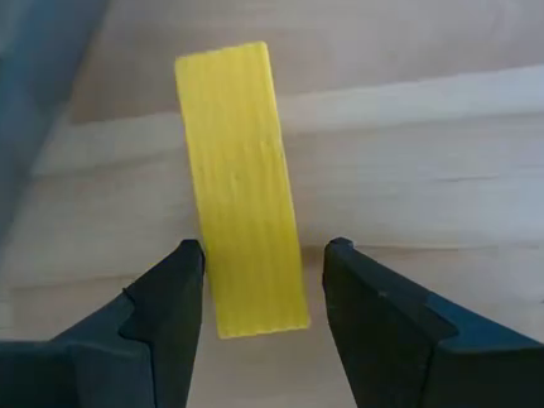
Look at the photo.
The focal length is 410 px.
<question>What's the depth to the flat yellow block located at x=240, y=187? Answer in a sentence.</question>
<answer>The flat yellow block located at x=240, y=187 lies at roughly 10.3 cm from the camera.</answer>
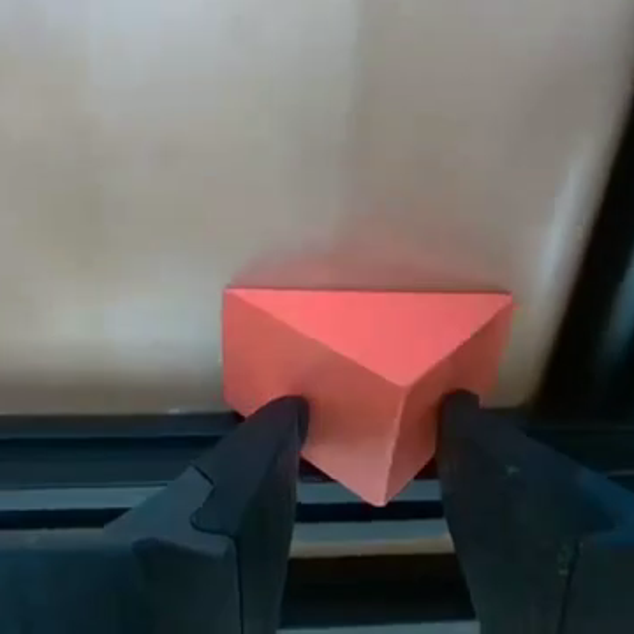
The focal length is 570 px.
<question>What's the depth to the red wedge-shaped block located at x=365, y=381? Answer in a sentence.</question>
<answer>The red wedge-shaped block located at x=365, y=381 lies at roughly 9.7 cm from the camera.</answer>
